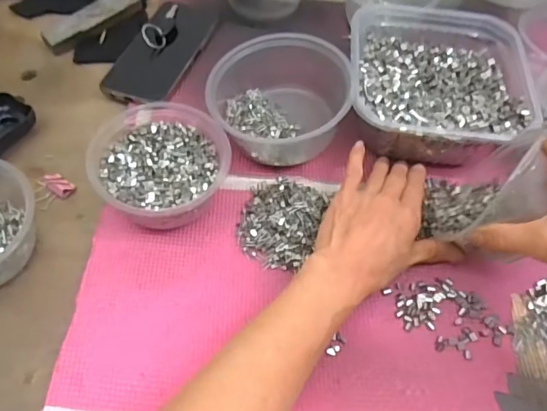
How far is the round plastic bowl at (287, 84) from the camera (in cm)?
47.3
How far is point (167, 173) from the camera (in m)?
0.404
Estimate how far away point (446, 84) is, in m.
0.465
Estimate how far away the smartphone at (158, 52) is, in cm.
54.7
